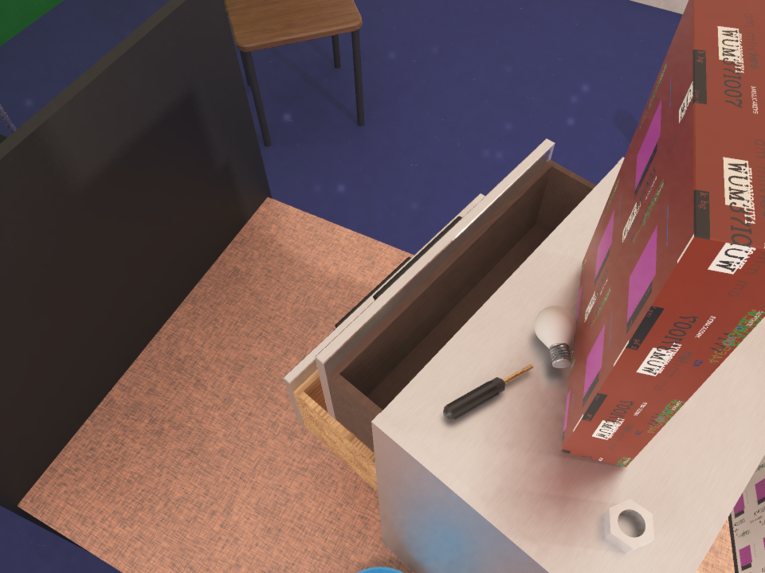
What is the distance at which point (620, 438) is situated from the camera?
486 millimetres

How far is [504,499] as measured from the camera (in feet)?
1.69

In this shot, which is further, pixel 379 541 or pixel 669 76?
pixel 379 541

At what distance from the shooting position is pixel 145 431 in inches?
41.16

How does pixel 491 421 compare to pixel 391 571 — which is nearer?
pixel 491 421

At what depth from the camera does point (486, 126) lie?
2543 mm

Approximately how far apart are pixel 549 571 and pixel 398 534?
0.36 meters

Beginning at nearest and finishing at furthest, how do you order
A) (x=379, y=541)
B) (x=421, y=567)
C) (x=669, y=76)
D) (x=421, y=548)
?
(x=669, y=76)
(x=421, y=548)
(x=421, y=567)
(x=379, y=541)

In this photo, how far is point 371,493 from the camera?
38.66 inches

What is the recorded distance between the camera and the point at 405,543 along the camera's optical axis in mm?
818

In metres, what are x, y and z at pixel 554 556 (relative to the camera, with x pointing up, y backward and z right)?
(-0.207, -0.490, 0.131)

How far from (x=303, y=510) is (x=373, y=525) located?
10.9 centimetres

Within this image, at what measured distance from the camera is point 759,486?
2.432ft

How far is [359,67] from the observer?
2.33 meters

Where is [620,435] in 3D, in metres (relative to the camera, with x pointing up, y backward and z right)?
(-0.112, -0.481, 0.179)

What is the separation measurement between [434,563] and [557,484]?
0.31 m

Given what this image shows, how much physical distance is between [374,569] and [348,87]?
219.1 cm

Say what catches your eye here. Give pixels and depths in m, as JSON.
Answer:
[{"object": "bulb", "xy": [556, 333], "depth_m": 0.563}, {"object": "nut", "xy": [637, 516], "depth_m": 0.495}]
